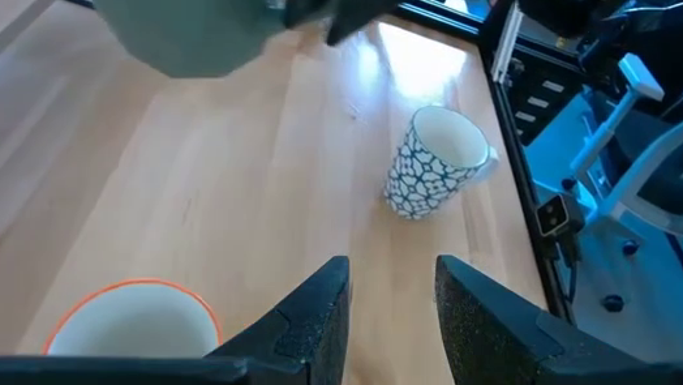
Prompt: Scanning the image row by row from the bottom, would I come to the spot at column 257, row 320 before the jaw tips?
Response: yes

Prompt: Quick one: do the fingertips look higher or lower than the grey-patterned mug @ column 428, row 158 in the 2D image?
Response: lower

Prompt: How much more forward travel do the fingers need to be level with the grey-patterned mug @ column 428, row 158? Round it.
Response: 29 centimeters

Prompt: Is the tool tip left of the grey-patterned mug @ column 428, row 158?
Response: yes

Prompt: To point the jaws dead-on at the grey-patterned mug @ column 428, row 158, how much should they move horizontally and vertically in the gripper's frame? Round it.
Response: right 6 centimeters / down 5 centimeters

